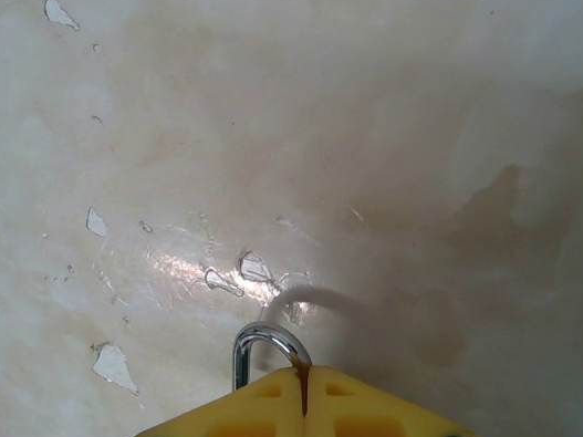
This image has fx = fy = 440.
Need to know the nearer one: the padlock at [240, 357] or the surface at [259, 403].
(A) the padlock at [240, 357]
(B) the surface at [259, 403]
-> (B) the surface at [259, 403]
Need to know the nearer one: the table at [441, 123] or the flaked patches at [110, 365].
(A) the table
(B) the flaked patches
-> (A) the table
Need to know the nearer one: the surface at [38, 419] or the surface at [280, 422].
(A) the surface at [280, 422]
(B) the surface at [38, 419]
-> (A) the surface at [280, 422]
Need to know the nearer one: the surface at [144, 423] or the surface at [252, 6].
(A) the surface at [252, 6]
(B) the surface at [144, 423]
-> (A) the surface at [252, 6]
